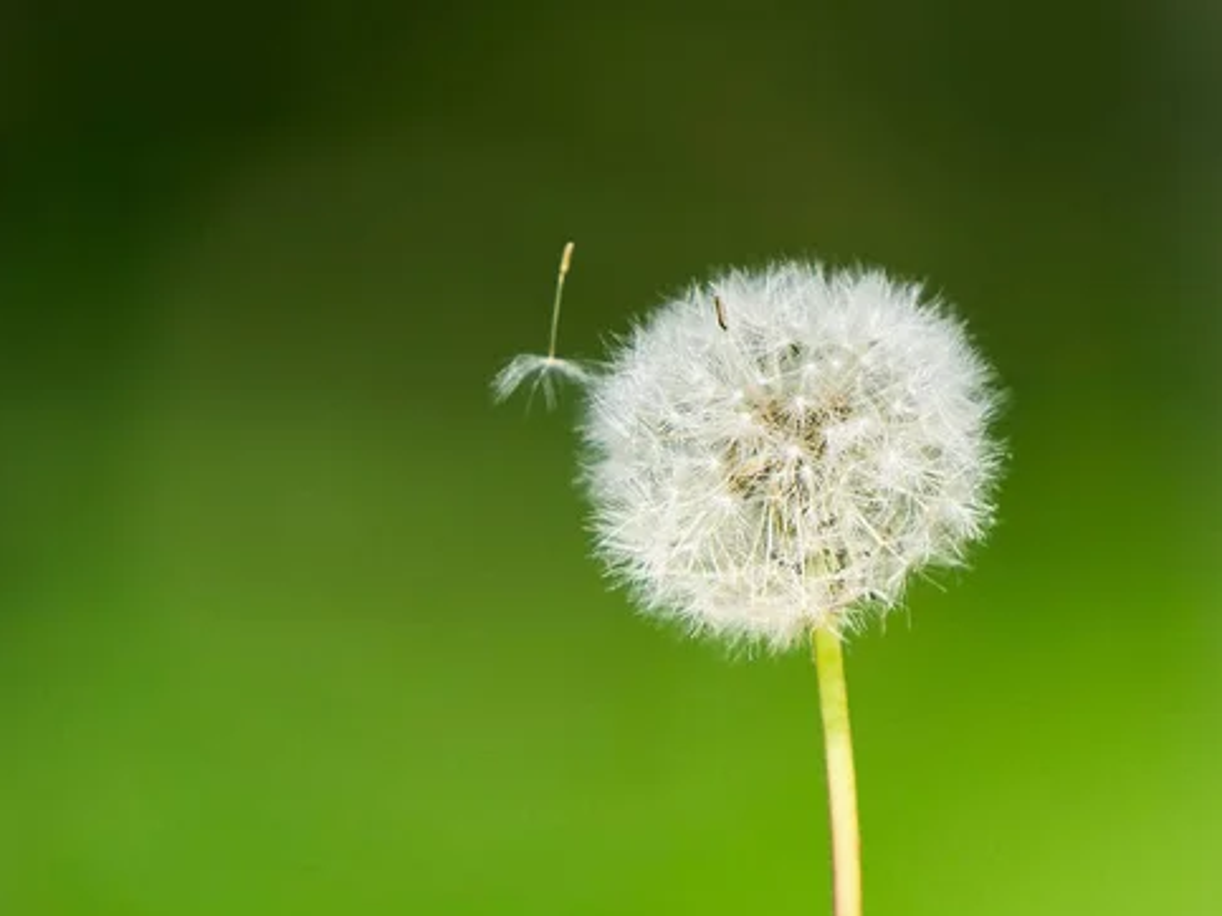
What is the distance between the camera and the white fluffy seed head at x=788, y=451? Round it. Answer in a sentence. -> The range from the camera to the white fluffy seed head at x=788, y=451 is 6 inches.
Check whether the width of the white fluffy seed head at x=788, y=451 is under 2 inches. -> Yes
